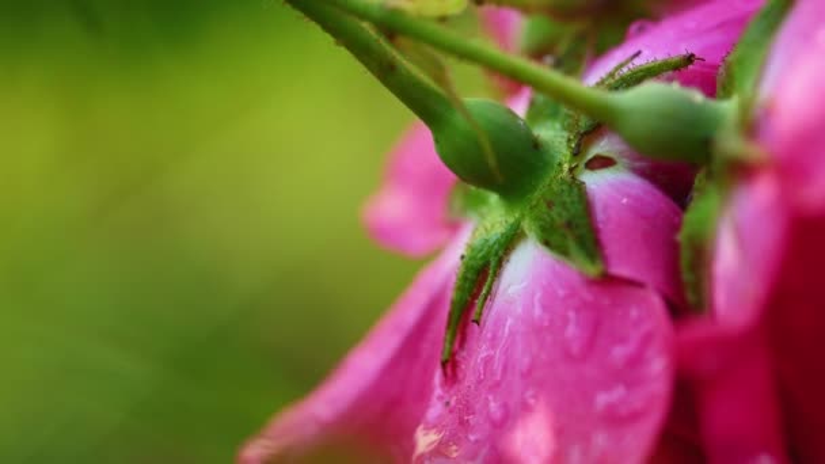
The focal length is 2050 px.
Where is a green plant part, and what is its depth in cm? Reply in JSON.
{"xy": [479, 270], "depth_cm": 25.7}
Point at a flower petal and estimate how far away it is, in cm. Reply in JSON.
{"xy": [637, 229], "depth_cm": 23.1}
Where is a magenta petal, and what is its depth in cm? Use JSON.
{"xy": [748, 251], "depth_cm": 19.6}
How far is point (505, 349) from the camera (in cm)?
23.9
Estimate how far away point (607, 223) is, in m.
0.236
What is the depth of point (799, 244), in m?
0.205
